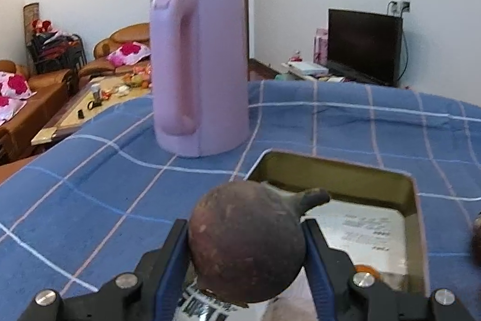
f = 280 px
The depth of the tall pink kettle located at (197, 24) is 0.286 metres.
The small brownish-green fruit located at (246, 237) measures 0.042 metres across.
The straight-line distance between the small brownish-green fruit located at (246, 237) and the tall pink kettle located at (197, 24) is 0.266 metres.
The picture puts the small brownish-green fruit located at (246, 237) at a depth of 0.089 metres.
